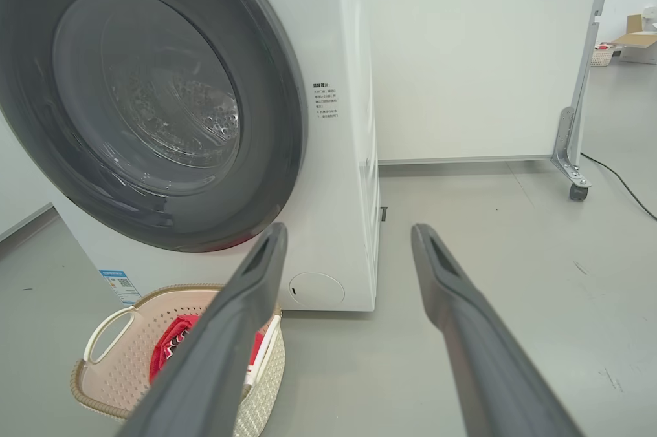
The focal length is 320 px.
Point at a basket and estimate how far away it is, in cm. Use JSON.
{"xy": [111, 377], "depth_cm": 51.3}
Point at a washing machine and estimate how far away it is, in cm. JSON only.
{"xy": [179, 79], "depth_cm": 44.8}
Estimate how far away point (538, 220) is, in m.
0.883
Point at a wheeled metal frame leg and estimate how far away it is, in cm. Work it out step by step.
Position in the image: (579, 189)
Edges: (559, 118), (576, 200)
Apparent size = sqrt((576 - 559)**2 + (200 - 118)**2) = 84 px
Actual size ~ 25.8 cm
Depth = focal length * actual size / apparent size = 320 * 25.8 / 84 = 98.3 cm
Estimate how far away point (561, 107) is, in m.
0.939
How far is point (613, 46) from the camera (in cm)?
228.9
